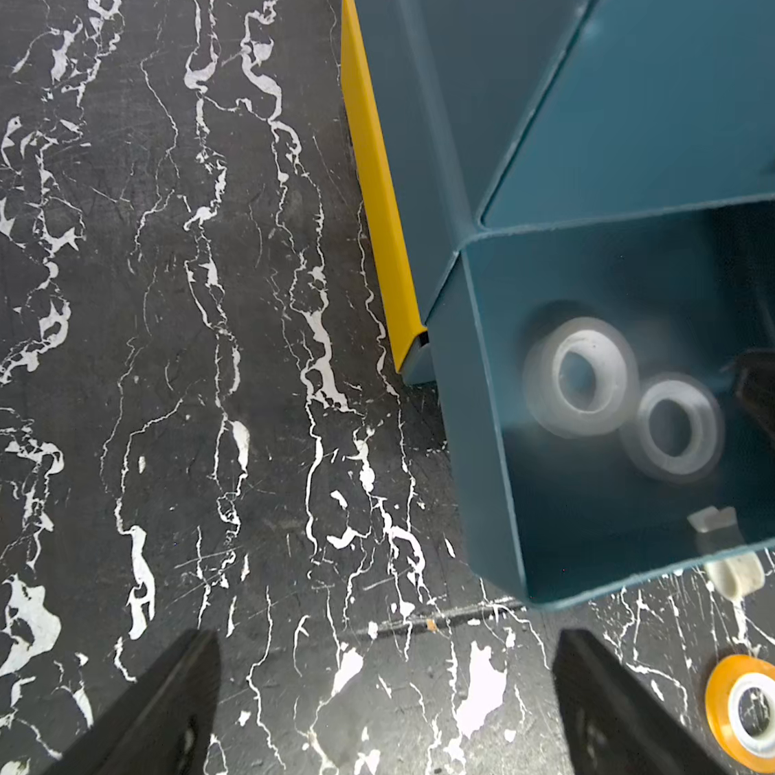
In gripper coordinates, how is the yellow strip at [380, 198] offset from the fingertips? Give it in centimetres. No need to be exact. 1 left, 6 up, 19 forward
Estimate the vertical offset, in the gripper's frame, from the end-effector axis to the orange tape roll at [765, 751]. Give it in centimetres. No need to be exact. 20 down
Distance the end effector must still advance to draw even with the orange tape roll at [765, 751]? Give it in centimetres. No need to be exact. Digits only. 8
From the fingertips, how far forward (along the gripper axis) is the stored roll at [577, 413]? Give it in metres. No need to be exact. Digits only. 0.11
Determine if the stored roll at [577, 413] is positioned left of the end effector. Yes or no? No.
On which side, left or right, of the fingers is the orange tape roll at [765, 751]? right
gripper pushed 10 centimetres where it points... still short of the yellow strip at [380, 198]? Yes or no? Yes.
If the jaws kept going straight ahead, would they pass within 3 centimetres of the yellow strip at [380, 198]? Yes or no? No.
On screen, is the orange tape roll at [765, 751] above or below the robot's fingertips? Below.
